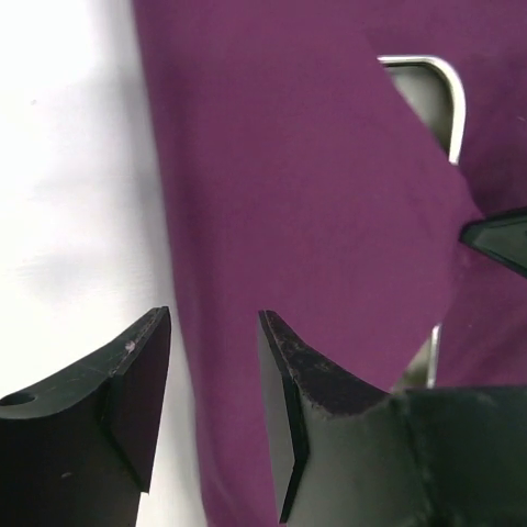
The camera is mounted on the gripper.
Measured sideways from the fingers, the position of the purple cloth seen at <317, 205> is 5 centimeters right.
Ignoring sideways offset, the purple cloth seen at <317, 205> is ahead of the fingertips along the approach axis by 9 centimeters.
